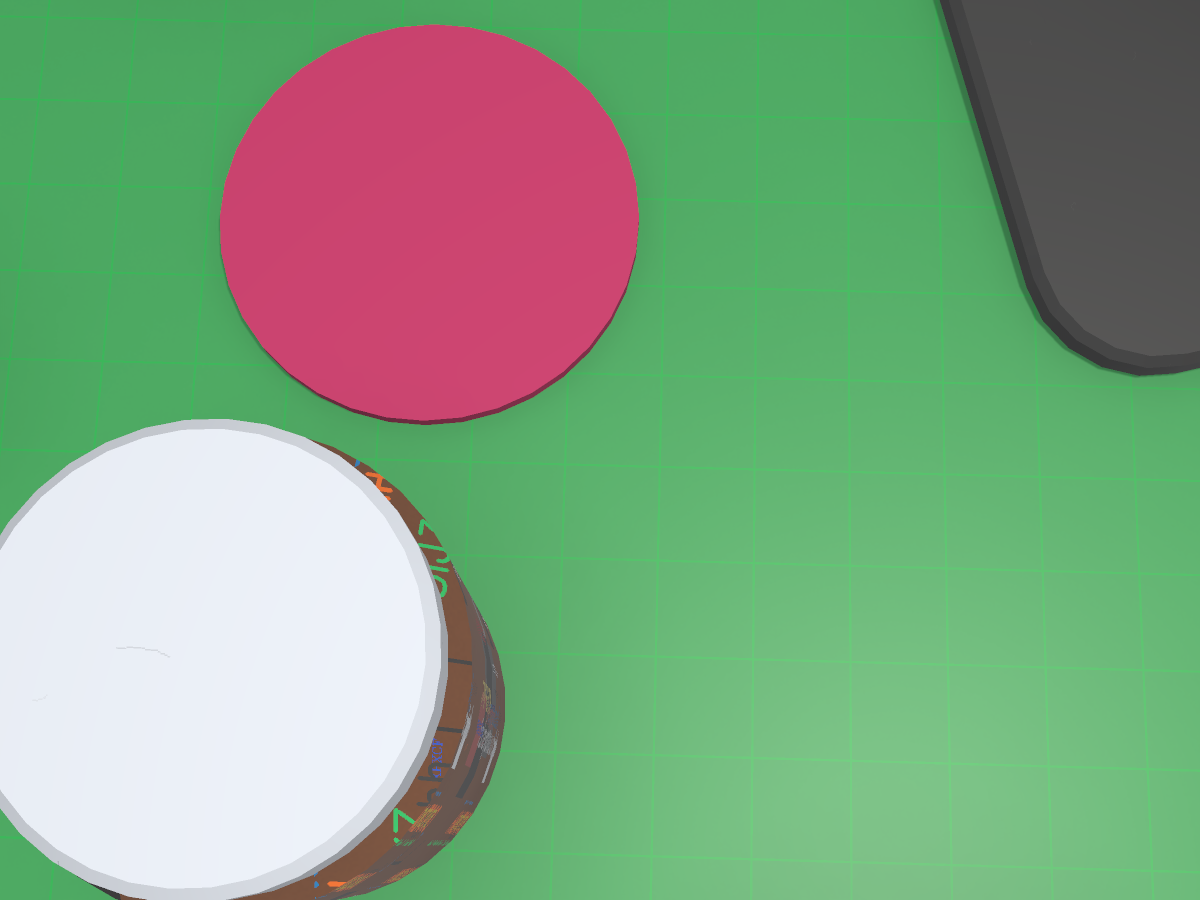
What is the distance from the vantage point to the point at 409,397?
35.8 centimetres

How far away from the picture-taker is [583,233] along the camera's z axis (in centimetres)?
36.6

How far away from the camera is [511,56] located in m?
0.375

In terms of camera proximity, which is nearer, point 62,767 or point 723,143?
point 62,767

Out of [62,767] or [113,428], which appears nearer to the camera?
[62,767]

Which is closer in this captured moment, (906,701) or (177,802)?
(177,802)

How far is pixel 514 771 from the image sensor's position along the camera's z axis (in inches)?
13.56

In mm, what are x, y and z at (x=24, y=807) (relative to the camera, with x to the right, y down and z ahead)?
(-80, 50, 236)

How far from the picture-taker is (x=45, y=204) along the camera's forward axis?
1.222 ft

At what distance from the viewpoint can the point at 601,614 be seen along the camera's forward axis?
352 mm

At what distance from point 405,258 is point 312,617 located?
0.139 m

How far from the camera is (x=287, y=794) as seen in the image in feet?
0.775

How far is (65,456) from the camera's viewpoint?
36.0cm

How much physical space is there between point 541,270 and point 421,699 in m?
0.145

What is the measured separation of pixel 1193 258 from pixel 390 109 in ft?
0.573

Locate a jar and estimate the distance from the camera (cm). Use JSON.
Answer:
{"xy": [237, 671], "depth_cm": 24.0}

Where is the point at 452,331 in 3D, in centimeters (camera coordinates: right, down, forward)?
(-3.1, -2.5, 36.1)
